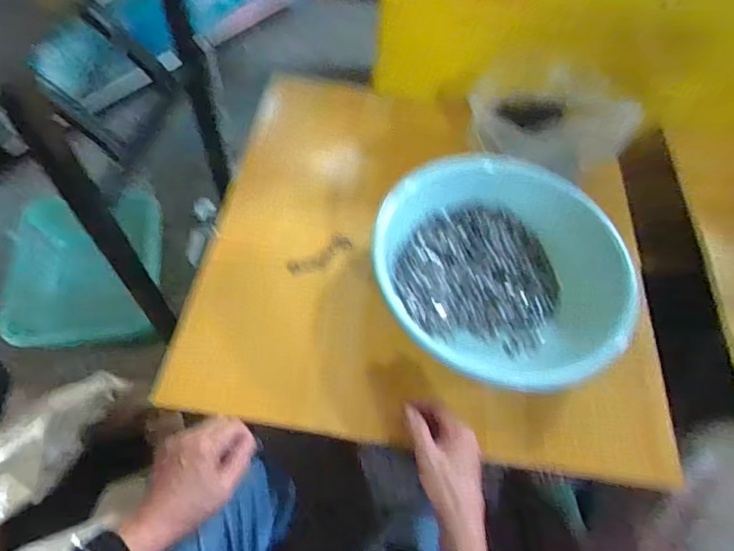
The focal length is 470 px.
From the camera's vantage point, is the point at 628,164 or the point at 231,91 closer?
the point at 628,164

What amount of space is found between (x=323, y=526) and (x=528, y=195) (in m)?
0.647

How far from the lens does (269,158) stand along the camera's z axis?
2.295ft

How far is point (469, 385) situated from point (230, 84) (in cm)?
160.2

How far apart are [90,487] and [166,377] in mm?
385

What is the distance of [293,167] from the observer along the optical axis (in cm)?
70.1

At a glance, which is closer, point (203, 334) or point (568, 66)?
point (203, 334)

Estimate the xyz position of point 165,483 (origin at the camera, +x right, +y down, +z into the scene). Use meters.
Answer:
(-0.187, 0.193, 0.434)

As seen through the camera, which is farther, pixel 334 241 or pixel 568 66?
pixel 568 66

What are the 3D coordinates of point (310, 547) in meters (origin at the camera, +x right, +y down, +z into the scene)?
(-0.098, 0.477, 0.817)

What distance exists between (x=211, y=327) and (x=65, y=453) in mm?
298

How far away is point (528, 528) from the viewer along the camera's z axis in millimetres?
907

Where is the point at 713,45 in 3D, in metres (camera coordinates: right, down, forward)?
(0.681, -0.452, 0.914)

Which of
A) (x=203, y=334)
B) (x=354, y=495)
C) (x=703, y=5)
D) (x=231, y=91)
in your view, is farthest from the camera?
(x=231, y=91)

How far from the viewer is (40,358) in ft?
3.040

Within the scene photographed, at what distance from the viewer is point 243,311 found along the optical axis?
22.89 inches

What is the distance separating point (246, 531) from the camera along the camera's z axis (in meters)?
0.501

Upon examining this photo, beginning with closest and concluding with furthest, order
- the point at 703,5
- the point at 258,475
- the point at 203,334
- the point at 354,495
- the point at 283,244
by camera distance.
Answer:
the point at 258,475
the point at 203,334
the point at 283,244
the point at 354,495
the point at 703,5

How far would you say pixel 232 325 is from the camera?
1.880 ft

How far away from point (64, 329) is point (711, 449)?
129.5 centimetres

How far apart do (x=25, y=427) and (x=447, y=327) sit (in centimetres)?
52.2

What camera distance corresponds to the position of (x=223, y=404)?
20.90 inches

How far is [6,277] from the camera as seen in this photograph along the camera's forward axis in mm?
1016
